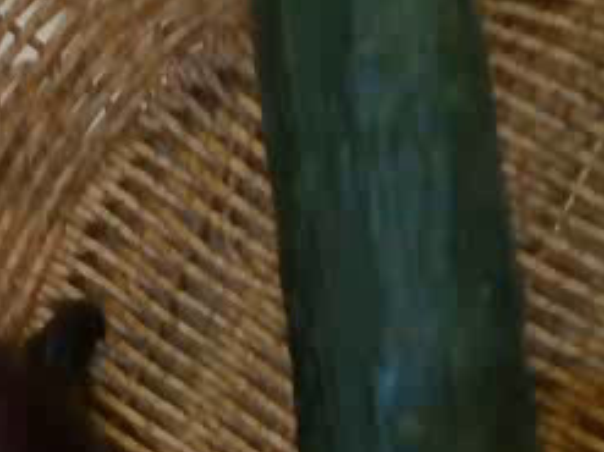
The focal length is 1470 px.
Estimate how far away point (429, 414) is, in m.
0.232
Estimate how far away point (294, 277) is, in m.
0.245
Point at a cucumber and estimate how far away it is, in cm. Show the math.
Pixel: (375, 76)
Edge pixels: (295, 369), (521, 344)
Size in the image = sqrt((521 - 295)**2 + (369 - 344)**2) = 227 px
Physical size ~ 3.6 cm
Distance from the camera = focal length * physical size / size in the image = 1470 * 3.6 / 227 = 23.3 cm
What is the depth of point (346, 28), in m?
0.236
